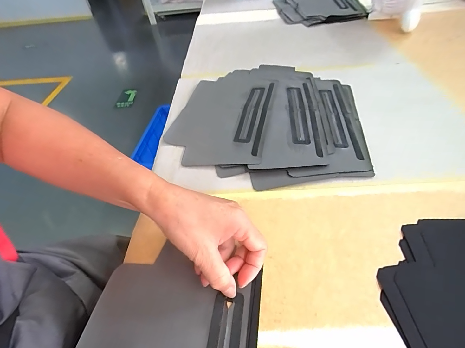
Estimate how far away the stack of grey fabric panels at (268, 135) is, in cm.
45.3
